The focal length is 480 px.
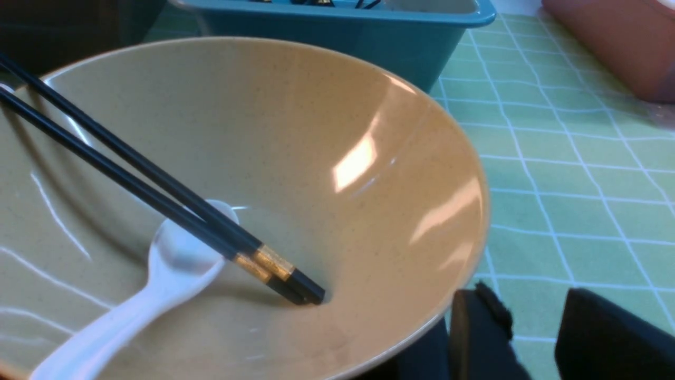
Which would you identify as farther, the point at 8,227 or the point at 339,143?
the point at 339,143

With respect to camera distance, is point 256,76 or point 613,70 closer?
point 256,76

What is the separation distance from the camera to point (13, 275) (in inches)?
7.23

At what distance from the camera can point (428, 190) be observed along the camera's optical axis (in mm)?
217

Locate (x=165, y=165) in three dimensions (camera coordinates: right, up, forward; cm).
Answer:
(-9.2, 1.7, 25.7)

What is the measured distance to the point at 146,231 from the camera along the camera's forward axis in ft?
0.797

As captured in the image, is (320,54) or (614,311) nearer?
(614,311)

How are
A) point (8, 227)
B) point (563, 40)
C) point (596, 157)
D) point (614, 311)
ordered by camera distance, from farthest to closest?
point (563, 40) > point (596, 157) > point (8, 227) > point (614, 311)

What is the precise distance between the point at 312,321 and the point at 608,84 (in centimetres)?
40.4

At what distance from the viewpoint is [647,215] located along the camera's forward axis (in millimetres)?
326

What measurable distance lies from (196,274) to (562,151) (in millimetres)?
294

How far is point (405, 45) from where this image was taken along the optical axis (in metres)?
0.327

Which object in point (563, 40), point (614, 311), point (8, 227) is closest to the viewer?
point (614, 311)

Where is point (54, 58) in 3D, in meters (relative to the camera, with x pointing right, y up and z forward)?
(-0.198, 0.097, 0.337)

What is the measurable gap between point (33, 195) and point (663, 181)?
406 millimetres

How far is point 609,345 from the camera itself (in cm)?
10.2

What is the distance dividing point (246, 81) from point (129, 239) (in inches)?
4.06

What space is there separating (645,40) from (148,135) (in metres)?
0.429

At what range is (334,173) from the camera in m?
0.263

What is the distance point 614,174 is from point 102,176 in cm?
34.5

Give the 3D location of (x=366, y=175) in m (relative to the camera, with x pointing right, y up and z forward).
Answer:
(0.016, 0.011, 0.253)

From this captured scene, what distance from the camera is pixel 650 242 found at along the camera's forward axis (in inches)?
12.11

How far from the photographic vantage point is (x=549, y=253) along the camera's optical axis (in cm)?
29.4
